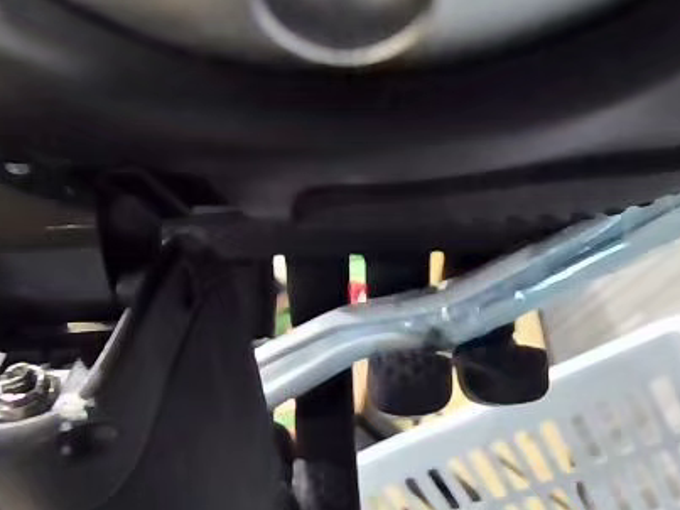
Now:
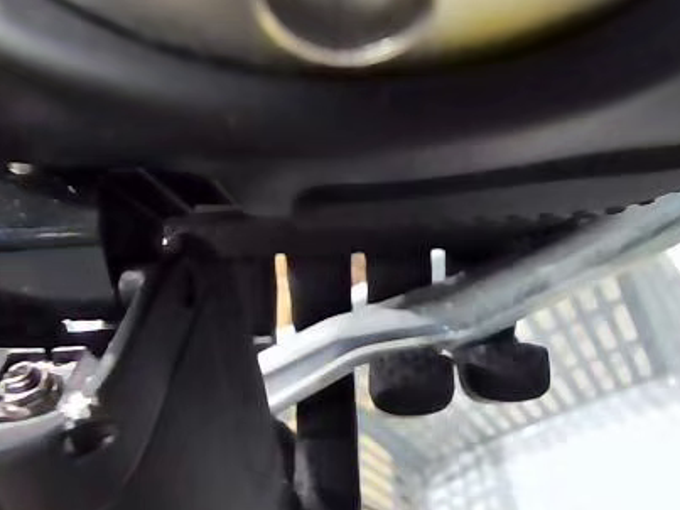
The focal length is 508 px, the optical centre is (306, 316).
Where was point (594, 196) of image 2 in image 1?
on the gripper
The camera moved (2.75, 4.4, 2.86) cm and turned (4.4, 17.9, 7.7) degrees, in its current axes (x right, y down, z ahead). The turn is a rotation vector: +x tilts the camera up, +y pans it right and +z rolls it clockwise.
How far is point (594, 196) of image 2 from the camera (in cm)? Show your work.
In image 1: it moves with the camera, so can't triangulate
Estimated depth ≈ 6.0 cm
